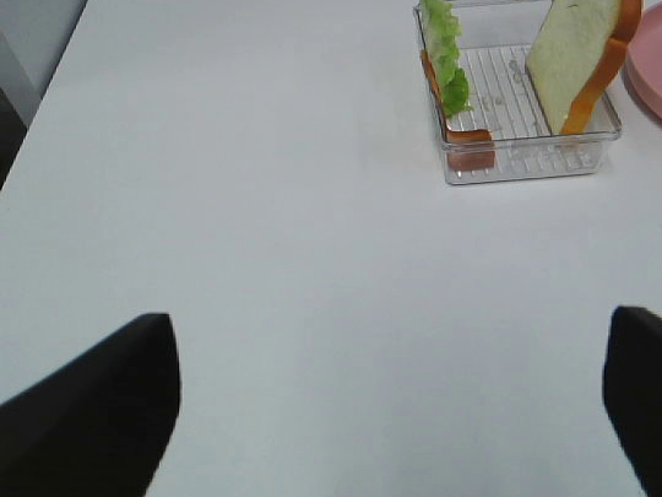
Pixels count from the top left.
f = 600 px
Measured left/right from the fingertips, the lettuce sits 4.7 centimeters to the right.
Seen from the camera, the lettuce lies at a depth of 47.6 centimeters.
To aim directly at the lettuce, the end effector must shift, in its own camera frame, up.
